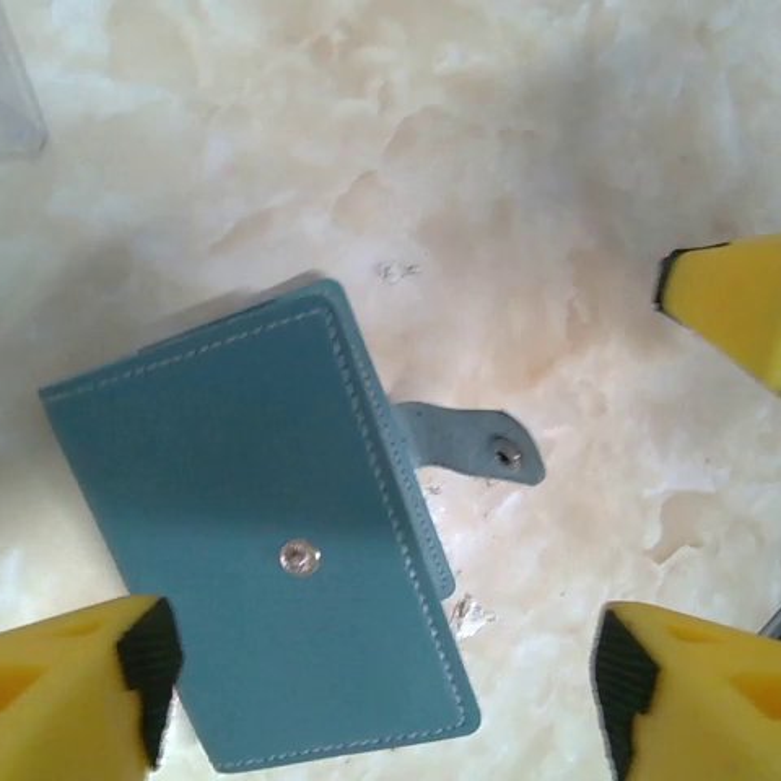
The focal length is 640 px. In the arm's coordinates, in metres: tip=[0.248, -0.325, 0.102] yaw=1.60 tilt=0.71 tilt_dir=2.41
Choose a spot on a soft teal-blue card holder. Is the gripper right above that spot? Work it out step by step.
Soft teal-blue card holder: at (236, 440)
Where the gripper would land: (265, 563)
Gap right in the picture: about -0.007 m
Gap up in the picture: about 0.026 m
Picture right, in the arm's axes = (cos(yaw), sin(yaw)) = (cos(1.60), sin(1.60)) = (-0.029, 1.000)
Picture up, in the arm's axes = (-sin(yaw), cos(yaw)) = (-1.000, -0.029)
Move = gap right * picture right + gap up * picture up = -0.007 * (-0.029, 1.000) + 0.026 * (-1.000, -0.029) = (-0.026, -0.008) m
New position = tip + move = (0.248, -0.325) + (-0.026, -0.008) = (0.222, -0.333) m
Distance to move = sqrt((-0.026)^2 + (-0.008)^2) = 0.027 m
Lined up (within 0.02 m)? 0.027 >= 0.02, so no
